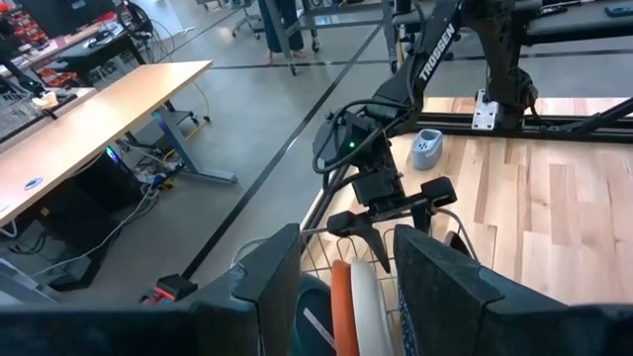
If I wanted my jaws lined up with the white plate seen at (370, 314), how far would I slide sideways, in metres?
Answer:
It's 0.048 m to the right.
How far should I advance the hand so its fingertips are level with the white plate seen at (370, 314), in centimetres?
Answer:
19.5 cm in the pointing direction.
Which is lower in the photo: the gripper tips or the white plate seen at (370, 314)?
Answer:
In the photo, the white plate seen at (370, 314) appears lower than the gripper tips.
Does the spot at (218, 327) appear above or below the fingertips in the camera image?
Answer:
The spot at (218, 327) appears below the fingertips in the camera image.
